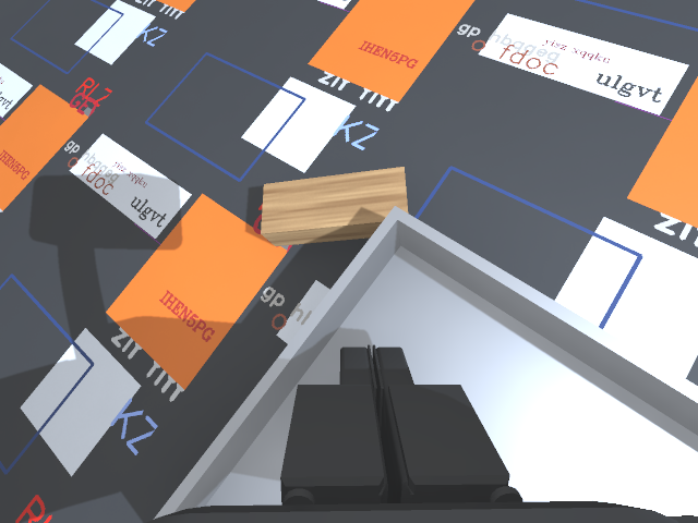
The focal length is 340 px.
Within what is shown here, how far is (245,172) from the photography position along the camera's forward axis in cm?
16.2

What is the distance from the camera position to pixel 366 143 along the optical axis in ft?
0.504

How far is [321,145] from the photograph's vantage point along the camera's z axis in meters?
0.158

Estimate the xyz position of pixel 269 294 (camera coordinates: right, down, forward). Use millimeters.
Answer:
(-33, 14, 140)

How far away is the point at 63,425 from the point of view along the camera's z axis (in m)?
0.140

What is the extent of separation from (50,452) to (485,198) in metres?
0.206

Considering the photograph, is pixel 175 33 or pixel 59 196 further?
pixel 175 33

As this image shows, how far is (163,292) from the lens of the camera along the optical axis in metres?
0.150

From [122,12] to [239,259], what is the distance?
0.667 ft

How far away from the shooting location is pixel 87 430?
138mm

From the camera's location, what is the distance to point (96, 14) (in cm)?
22.4

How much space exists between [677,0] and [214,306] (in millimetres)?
240

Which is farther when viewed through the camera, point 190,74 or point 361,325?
point 190,74

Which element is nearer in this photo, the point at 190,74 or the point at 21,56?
the point at 190,74

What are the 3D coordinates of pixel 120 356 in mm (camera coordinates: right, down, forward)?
(-99, 41, 145)

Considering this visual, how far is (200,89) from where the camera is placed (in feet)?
0.605

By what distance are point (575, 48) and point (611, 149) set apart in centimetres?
5.3
